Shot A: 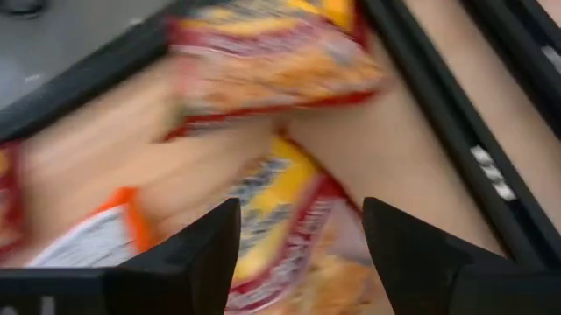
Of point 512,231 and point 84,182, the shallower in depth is point 512,231.
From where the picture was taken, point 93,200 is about 0.250 m away.
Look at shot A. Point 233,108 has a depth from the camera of 0.151 m.
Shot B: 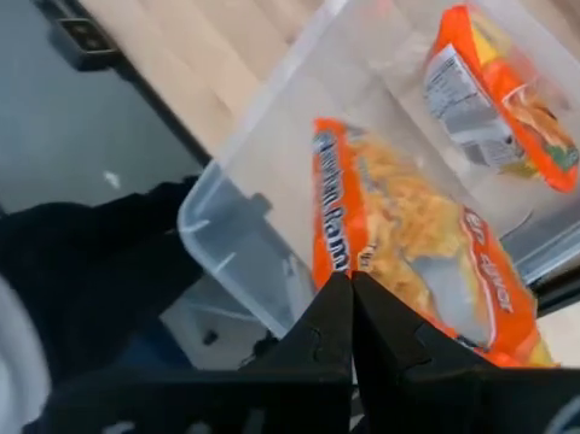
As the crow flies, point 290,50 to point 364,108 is 0.087 m.
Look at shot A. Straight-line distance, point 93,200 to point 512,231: 0.302 m.
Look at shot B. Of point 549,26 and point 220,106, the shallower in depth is point 549,26.
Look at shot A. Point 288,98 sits 0.146 m from the camera.
